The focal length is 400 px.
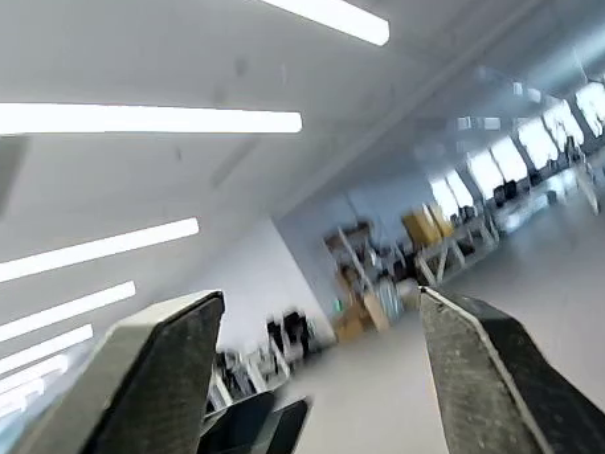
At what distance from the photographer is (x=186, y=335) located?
0.076 m

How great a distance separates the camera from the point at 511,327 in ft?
0.216

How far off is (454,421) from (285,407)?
14.0 centimetres

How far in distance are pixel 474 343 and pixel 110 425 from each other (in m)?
0.059

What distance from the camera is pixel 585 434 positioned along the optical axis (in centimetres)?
5.1

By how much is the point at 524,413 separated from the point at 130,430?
2.29 inches

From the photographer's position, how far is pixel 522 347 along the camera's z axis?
0.062 m

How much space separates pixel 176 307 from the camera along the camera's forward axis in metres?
0.078

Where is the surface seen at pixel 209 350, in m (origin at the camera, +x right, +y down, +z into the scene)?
(-0.021, 0.027, 0.087)

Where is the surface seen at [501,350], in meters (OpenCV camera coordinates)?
(0.032, 0.020, 0.062)

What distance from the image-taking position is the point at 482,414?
6.2cm

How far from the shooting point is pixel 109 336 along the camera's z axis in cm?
6.7

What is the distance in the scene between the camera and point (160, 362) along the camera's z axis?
2.60 inches

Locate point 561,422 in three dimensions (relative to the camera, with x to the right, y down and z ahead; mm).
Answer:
(36, 27, 52)

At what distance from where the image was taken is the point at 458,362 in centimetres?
7.2
